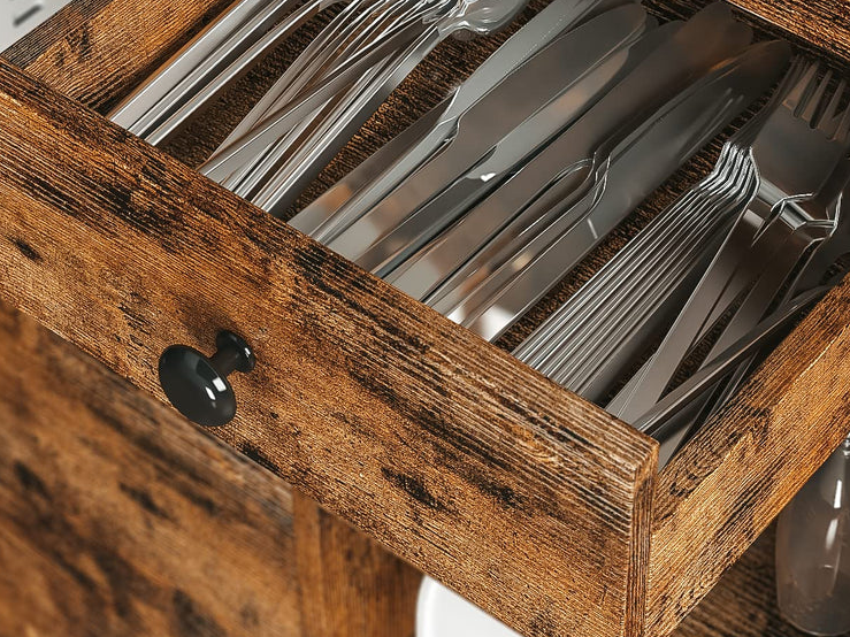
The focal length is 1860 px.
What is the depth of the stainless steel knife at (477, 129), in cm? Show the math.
Opposite edges: (349, 259), (645, 9)
Real size across the line of sight ≈ 15.5 cm
Apparent size = sqrt((645 - 349)^2 + (259 - 9)^2) = 387 px
Depth = focal length * real size / apparent size = 1860 * 15.5 / 387 = 74.5 cm
